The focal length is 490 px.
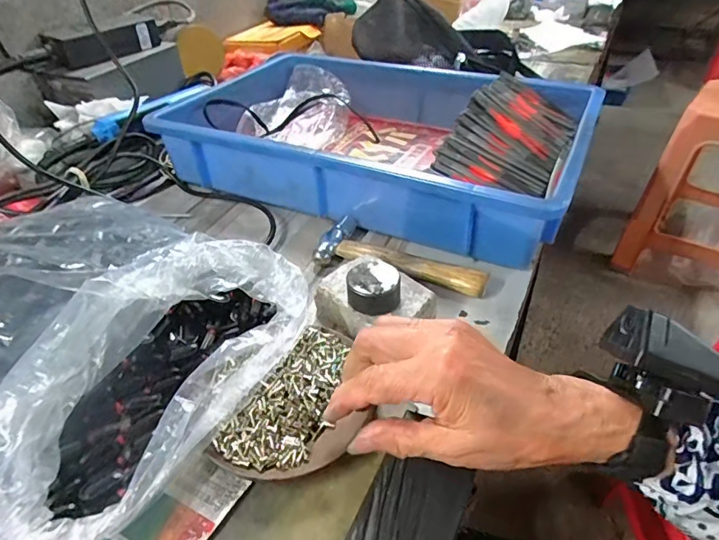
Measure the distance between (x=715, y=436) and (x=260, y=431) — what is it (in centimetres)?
25.1

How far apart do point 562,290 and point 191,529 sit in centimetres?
133.0

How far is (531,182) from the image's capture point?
0.46 metres

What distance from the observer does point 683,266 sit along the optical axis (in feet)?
4.57

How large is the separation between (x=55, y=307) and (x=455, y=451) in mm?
273

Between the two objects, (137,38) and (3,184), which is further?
(137,38)

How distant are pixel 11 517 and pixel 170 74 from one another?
61.8 centimetres

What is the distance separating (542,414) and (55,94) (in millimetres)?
676

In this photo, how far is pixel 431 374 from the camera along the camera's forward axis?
0.23 metres

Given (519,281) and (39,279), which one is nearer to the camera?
(39,279)

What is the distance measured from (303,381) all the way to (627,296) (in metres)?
1.37

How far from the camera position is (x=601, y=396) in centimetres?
25.8

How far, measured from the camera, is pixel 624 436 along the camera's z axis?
246 millimetres

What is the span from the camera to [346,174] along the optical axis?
17.22 inches

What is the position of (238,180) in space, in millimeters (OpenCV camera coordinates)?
(-129, -94, 516)

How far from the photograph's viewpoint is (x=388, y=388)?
243 mm

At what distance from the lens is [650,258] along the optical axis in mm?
1560

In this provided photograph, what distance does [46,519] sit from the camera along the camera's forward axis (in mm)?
232

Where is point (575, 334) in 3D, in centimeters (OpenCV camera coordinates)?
(55.9, 16.7, 126.3)

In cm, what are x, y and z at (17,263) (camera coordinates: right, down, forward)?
(-24.0, -0.4, 34.1)

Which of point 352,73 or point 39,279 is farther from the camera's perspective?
point 352,73

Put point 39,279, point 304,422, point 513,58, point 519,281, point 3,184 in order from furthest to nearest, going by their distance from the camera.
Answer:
point 513,58, point 3,184, point 519,281, point 39,279, point 304,422

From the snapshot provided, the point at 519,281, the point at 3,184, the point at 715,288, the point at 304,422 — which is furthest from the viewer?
the point at 715,288
